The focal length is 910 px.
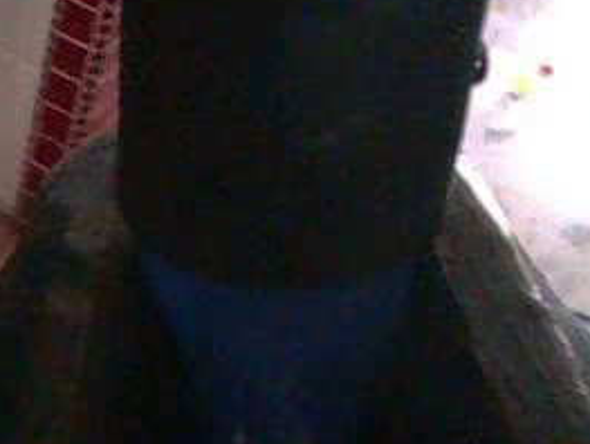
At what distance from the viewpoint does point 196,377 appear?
0.071 m

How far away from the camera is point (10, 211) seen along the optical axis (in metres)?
1.196

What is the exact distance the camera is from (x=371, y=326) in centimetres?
6.9

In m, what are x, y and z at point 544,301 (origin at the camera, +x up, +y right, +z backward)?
(-0.006, 0.018, -0.071)

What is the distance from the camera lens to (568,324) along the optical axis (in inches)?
2.84

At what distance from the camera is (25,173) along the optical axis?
1.148 m

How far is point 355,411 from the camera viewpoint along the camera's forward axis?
0.073 m

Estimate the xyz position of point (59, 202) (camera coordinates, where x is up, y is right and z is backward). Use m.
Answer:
(0.002, -0.019, -0.074)

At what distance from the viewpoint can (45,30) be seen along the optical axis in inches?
40.53

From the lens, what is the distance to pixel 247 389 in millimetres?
70

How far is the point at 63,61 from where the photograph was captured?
1.030 metres
